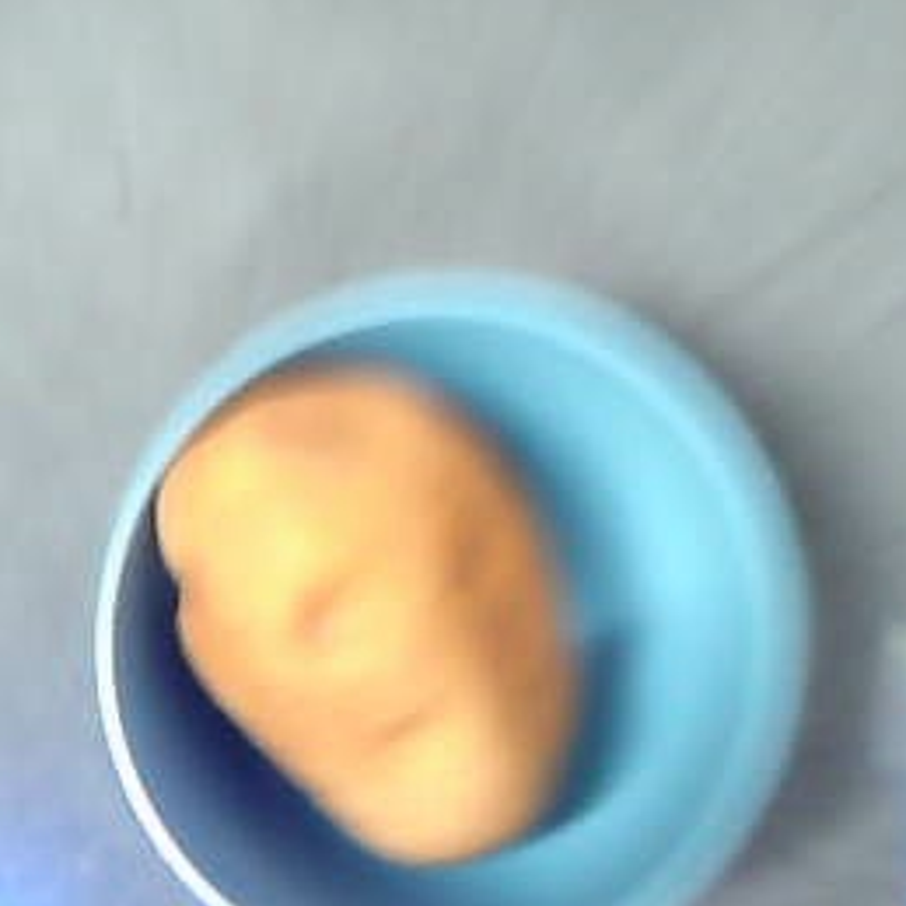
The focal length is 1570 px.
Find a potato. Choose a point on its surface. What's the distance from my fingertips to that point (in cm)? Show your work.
Where the fingertips would meet: pixel (415, 676), depth ≈ 13.4 cm
Potato: pixel (372, 606), depth ≈ 26.0 cm
Ahead = object depth - fingertip depth = 26.0 - 13.4 = 12.6 cm
Right of the fingertips ≈ -0.7 cm
Down from the fingertips ≈ 1.3 cm
Distance = sqrt(ahead^2 + right^2 + down^2) = sqrt(12.6^2 + (-0.7)^2 + 1.3^2) = 12.7 cm
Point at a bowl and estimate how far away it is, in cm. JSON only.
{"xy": [704, 589], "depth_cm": 29.2}
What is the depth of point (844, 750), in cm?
31.3
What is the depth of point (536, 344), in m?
0.293
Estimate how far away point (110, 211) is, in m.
0.351
